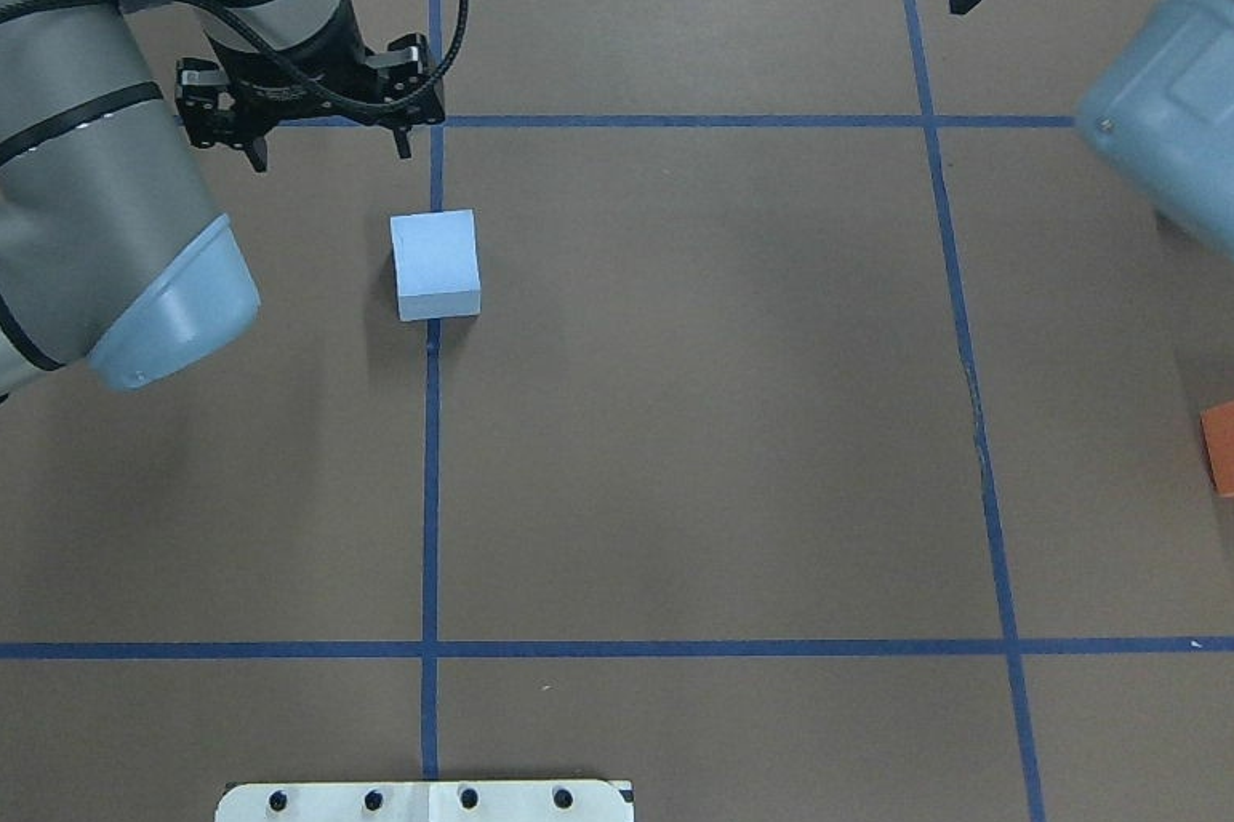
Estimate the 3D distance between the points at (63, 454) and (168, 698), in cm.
18.5
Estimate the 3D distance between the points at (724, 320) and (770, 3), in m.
0.28
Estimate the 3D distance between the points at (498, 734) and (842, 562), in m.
0.27
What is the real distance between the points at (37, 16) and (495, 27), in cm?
55.2
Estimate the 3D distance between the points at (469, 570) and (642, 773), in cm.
17.1
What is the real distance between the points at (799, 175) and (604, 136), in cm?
15.8
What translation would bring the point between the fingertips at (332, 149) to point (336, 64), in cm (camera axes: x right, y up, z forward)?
1.9, 3.0, -14.0
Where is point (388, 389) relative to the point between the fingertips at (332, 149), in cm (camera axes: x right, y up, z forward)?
2.9, -16.6, 10.7
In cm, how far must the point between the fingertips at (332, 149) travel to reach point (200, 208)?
26.3
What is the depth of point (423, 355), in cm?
82.6
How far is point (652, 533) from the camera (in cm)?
78.8
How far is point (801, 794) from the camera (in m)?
0.73
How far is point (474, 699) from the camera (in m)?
0.75
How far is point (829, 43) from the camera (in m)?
0.93
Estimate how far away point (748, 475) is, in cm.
80.2
